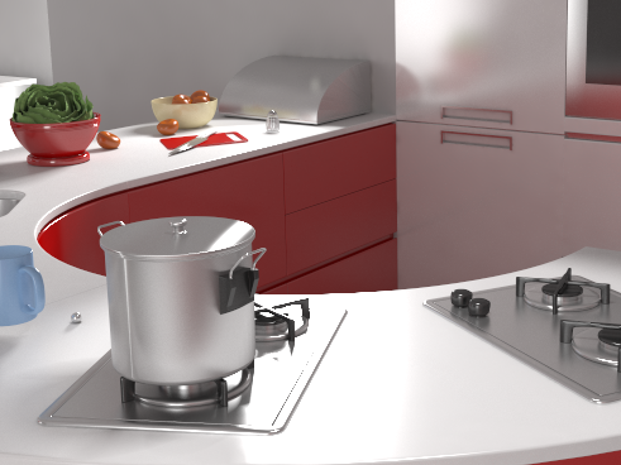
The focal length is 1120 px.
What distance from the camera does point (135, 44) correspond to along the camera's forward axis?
4.30 meters

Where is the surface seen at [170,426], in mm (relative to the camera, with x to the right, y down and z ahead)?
(-162, 225, 1330)

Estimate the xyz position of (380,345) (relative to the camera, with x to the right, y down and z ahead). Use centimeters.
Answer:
(10, 16, 158)

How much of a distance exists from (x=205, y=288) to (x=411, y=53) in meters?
2.37

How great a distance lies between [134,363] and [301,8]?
8.54ft

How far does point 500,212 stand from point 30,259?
2.10m

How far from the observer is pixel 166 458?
1.26 m

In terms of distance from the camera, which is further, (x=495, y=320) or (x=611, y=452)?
(x=495, y=320)

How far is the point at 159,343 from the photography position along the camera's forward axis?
1347 millimetres

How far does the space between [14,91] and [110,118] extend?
59 centimetres

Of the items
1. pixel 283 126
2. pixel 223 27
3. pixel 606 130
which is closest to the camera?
pixel 606 130

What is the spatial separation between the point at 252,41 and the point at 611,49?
1340 mm

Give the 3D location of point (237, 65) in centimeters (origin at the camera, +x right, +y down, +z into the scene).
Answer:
(-26, -60, 403)

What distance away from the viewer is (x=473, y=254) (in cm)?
360

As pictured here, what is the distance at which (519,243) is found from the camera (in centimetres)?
349

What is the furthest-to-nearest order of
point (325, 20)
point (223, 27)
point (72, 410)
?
point (223, 27) → point (325, 20) → point (72, 410)

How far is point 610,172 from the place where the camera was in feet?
10.7

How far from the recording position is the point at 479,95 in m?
3.46

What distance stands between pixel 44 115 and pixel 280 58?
43.2 inches

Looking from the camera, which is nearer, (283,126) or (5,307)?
(5,307)

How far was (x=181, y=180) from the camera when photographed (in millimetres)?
2887

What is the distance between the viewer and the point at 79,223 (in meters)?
2.59

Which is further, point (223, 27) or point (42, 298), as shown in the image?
point (223, 27)
